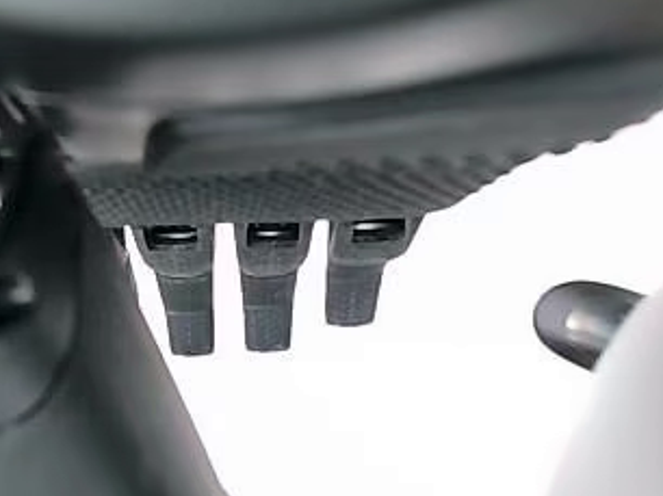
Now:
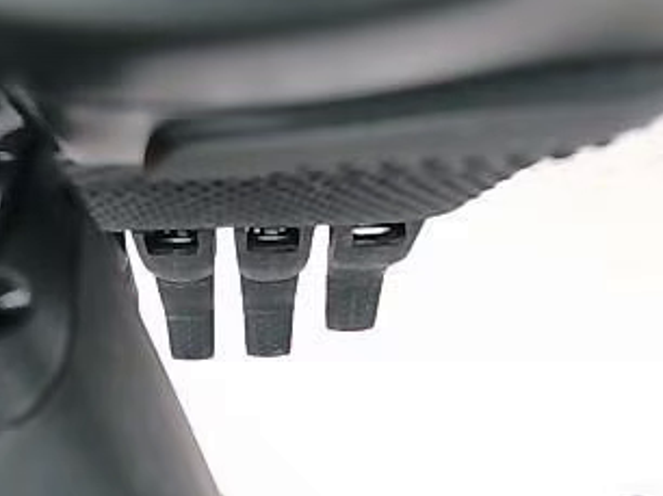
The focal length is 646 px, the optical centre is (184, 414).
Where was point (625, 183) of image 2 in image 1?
out of view
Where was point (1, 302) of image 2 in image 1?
on the gripper
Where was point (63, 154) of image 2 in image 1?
on the gripper
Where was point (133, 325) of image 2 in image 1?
on the gripper
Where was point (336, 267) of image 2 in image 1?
on the gripper
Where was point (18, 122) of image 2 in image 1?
on the gripper
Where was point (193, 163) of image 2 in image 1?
on the gripper
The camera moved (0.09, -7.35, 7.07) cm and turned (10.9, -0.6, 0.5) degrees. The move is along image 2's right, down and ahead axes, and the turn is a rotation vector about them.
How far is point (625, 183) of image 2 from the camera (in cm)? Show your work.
Same point in image 1: out of view, so can't triangulate
Depth ~ 44.5 cm
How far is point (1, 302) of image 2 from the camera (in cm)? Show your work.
Same point in image 1: it moves with the camera, so can't triangulate
Depth ~ 4.9 cm
